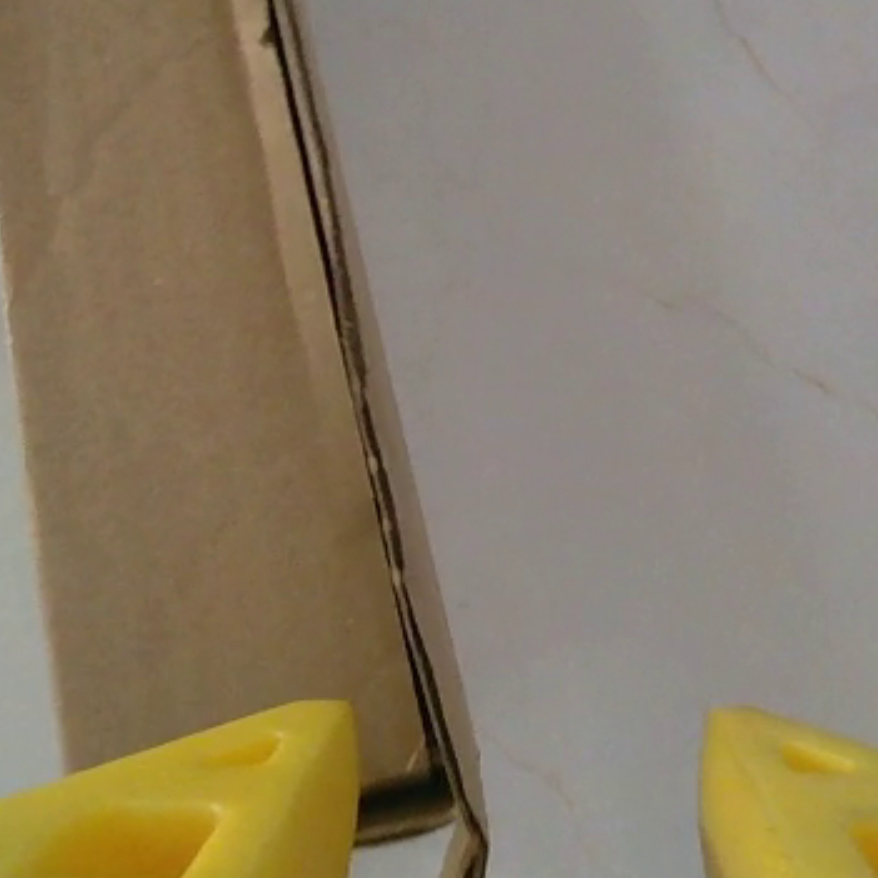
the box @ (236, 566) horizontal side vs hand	left
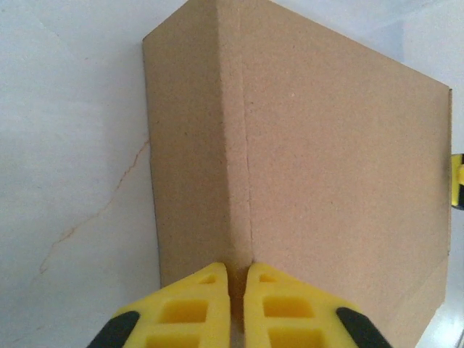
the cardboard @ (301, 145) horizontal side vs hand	right
